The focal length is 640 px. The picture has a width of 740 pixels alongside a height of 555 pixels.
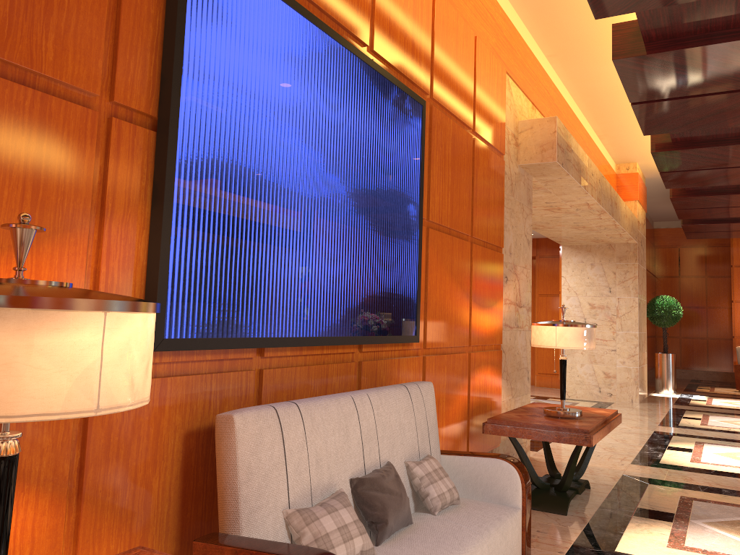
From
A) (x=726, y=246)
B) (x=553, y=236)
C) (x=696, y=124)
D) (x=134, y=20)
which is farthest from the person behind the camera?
(x=726, y=246)

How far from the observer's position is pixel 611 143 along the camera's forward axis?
10.2m

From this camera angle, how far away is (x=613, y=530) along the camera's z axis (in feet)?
13.1

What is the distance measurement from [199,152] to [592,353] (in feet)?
34.1

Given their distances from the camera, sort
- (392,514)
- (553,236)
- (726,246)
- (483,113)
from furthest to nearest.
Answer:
(726,246) > (553,236) > (483,113) > (392,514)

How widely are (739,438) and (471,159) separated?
551 cm

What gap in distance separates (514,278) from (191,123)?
4178mm

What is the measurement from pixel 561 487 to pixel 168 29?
389cm

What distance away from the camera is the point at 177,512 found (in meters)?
2.15

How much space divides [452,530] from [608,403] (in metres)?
8.91

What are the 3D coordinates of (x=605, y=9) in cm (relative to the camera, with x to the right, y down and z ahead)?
(151, -155, 410)

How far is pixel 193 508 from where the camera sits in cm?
221

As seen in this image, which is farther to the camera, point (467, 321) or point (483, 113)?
point (483, 113)

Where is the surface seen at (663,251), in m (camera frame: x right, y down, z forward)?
(7.92, -0.02, 17.27)

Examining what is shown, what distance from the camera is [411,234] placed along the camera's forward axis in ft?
12.1

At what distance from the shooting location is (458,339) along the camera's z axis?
4437mm

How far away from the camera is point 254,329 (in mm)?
2435

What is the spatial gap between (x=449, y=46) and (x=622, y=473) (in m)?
3.90

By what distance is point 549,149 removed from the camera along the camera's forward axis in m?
5.85

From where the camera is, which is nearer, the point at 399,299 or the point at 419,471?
the point at 419,471

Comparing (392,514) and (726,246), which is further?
(726,246)

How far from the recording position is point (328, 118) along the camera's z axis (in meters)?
2.92

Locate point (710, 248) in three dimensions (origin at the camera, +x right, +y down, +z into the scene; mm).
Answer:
(8903, -95, 16732)
